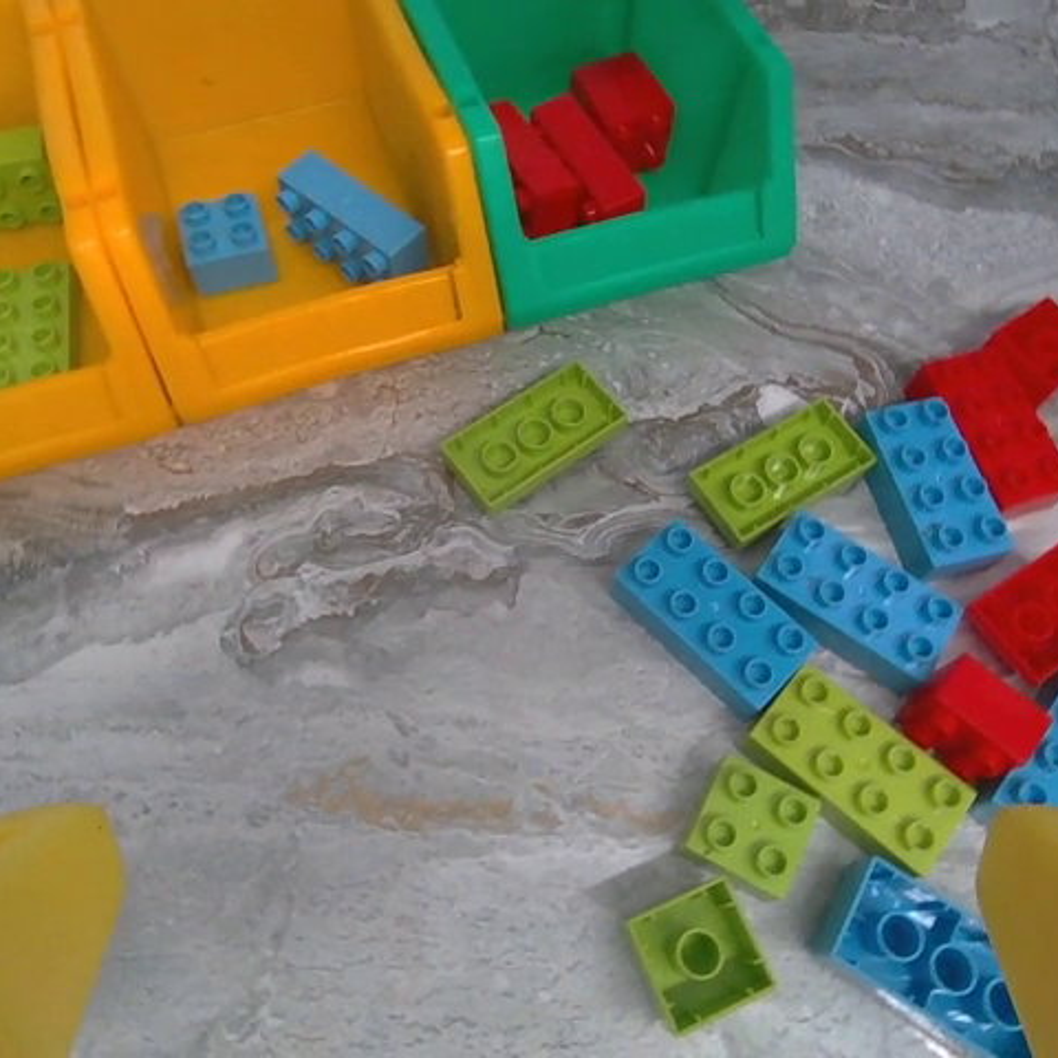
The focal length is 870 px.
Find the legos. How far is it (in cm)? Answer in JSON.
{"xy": [858, 618], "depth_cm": 28.2}
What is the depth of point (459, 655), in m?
0.295
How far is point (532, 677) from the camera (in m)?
0.293
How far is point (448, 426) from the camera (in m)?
0.333
